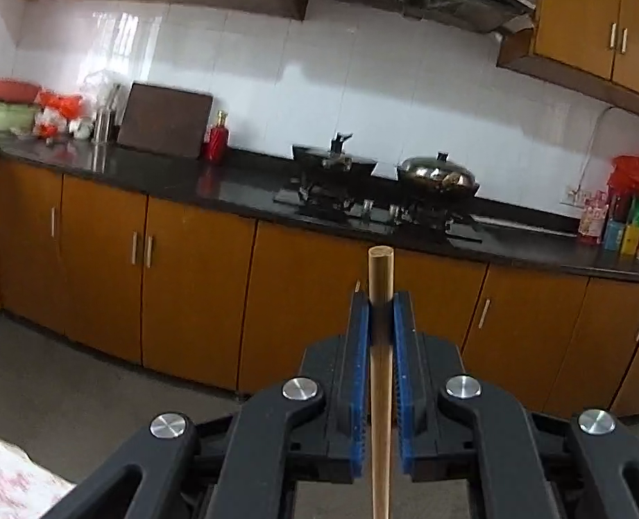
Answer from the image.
<question>How far into the scene is the spot at pixel (241, 82), counting from the camera? Answer in meters.</question>
<answer>1.73</answer>
<question>How far into the scene is the spot at pixel (352, 247), counting from the camera? Answer in meters.</question>
<answer>1.33</answer>
<question>How far into the scene is the spot at pixel (35, 346), counting from the camera? Answer in meters.</question>
<answer>1.46</answer>
